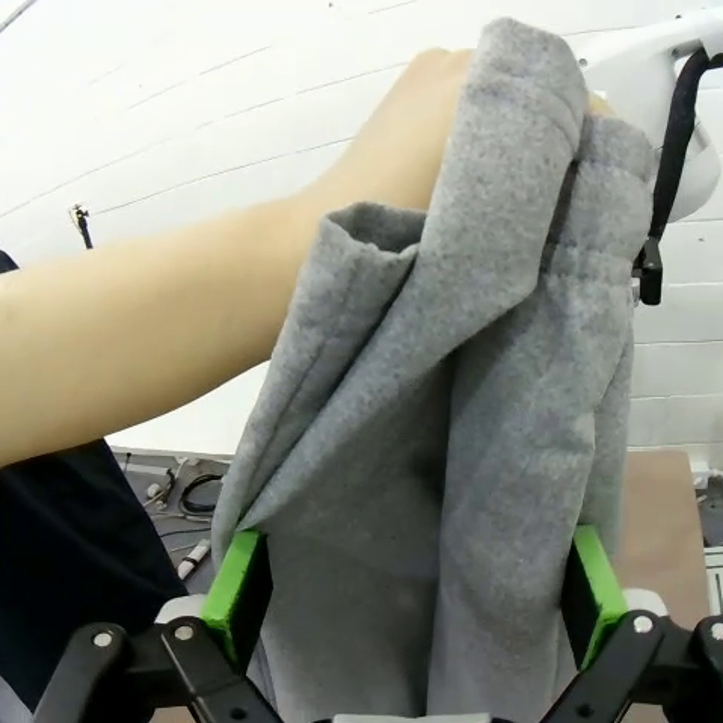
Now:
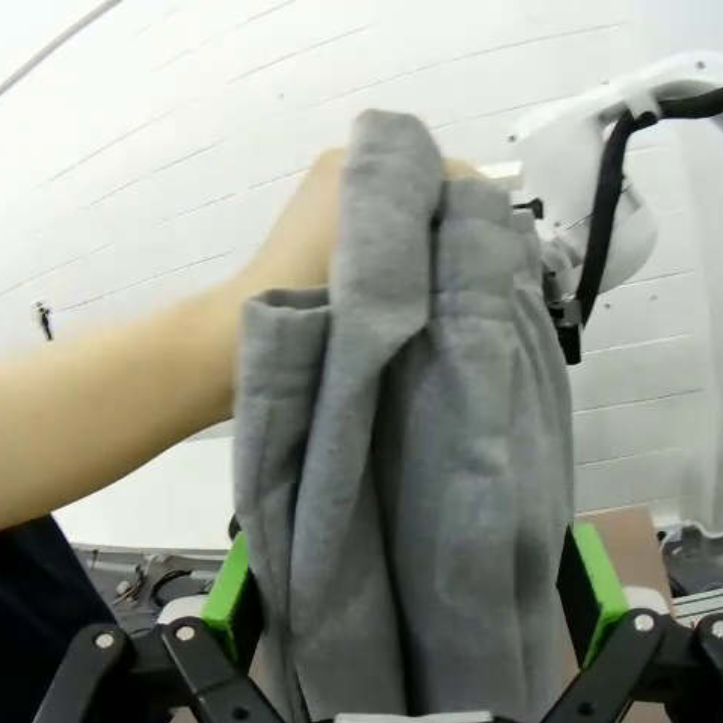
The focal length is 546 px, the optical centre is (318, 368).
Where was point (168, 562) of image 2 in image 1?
[199, 465]
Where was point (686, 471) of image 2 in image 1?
[718, 420]
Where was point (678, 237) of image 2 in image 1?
out of view
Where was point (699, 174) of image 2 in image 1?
out of view
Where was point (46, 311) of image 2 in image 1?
[84, 214]
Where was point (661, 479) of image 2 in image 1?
[693, 424]
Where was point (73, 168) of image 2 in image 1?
[116, 70]
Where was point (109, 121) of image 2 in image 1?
[155, 24]
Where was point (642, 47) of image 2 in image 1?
out of view
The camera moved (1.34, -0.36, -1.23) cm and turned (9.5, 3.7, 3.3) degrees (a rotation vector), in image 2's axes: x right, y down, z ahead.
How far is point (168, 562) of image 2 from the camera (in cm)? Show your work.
Match in image 1: (199, 465)
Lens distortion: too large to triangulate
Depth ≈ 262.5 cm
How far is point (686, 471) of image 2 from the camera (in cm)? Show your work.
Match in image 1: (718, 420)
Lens distortion: too large to triangulate
Depth ≈ 151.1 cm
